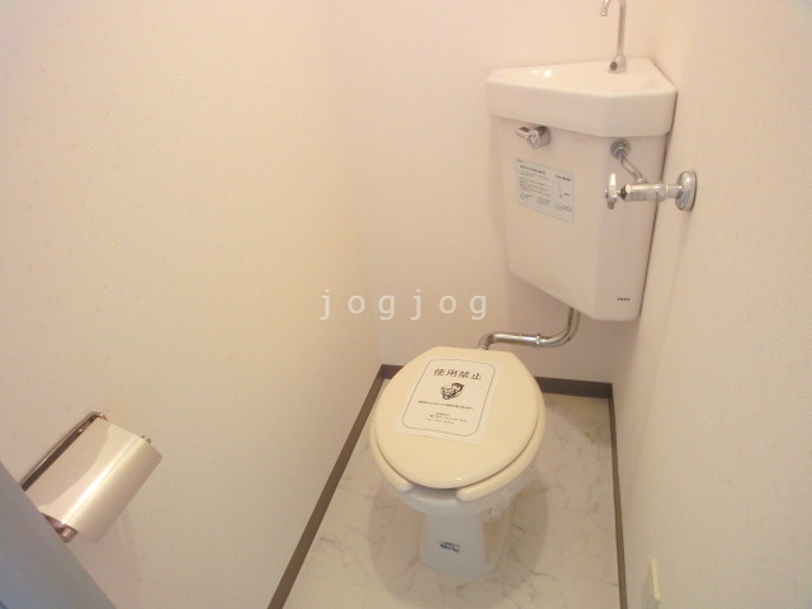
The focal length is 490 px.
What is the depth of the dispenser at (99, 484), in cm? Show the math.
Edges: (54, 529), (147, 437)
Physical span ≈ 15.4 cm
Span in the image = √((147 - 54)² + (529 - 437)²) = 131 px
Distance from the camera = focal length × physical span / span in the image = 490 × 15.4 / 131 = 57.6 cm
